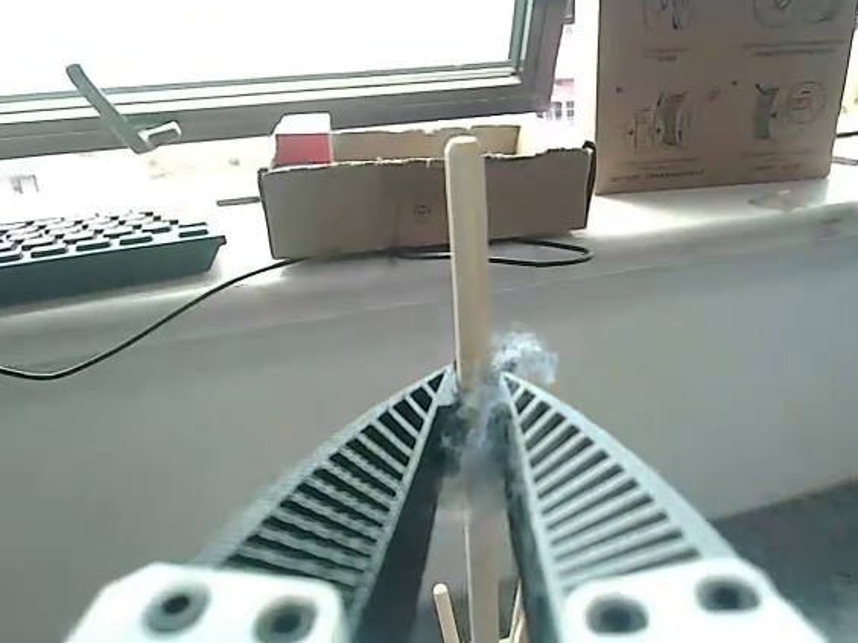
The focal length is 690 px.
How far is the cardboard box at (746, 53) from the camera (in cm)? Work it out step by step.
Real size ≈ 17.7 cm
Edge pixels: (589, 53), (848, 53)
Size in pixels = 848 - 589 = 259 px
Depth = focal length · real size / size in pixels = 690 · 17.7 / 259 = 47.2 cm
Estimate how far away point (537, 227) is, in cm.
39.7
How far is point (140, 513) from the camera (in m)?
0.410
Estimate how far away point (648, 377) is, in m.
0.494
